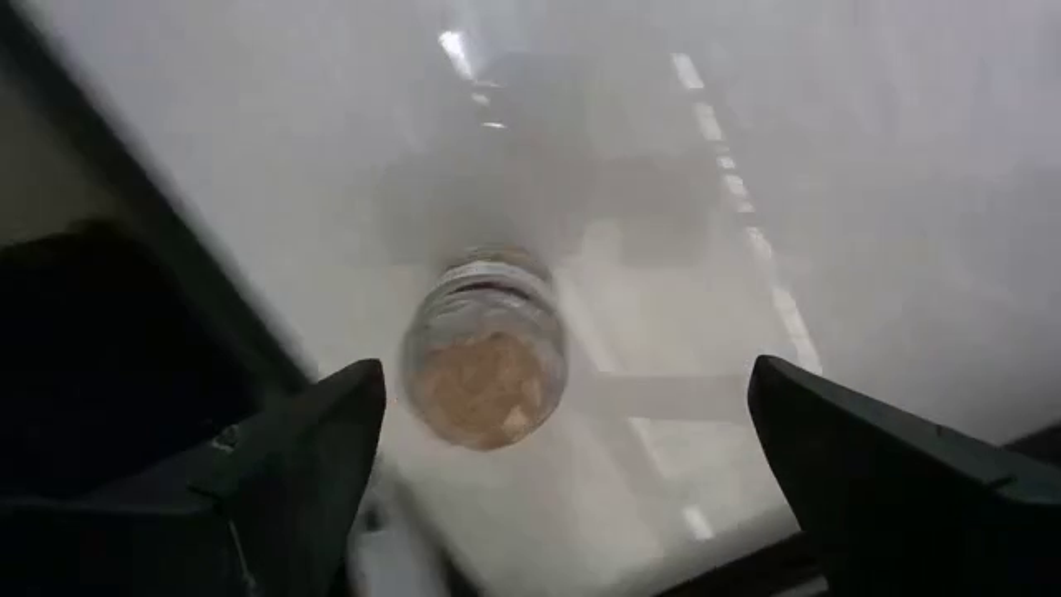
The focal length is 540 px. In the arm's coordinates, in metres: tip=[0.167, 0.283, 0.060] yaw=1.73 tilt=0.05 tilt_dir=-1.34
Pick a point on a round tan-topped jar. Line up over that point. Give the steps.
Round tan-topped jar: pixel (483, 347)
Going straight down, the gripper lands at: (570, 278)
Offset right in the picture ≈ -0.021 m
Offset up in the picture ≈ 0.002 m
Picture right, in the arm's axes = (cos(yaw), sin(yaw)) = (cos(1.73), sin(1.73)) = (-0.159, 0.987)
Picture up, in the arm's axes = (-sin(yaw), cos(yaw)) = (-0.987, -0.159)
Move = offset right × picture right + offset up × picture up = -0.021 × (-0.159, 0.987) + 0.002 × (-0.987, -0.159) = (0.001, -0.021) m
Goal = tip + move = (0.167, 0.283) + (0.001, -0.021) = (0.168, 0.262) m
Length of the move = √(0.001² + (-0.021)²) = 0.021 m
Lined up before moving (within 0.02 m)? 0.021 ≥ 0.02, so no
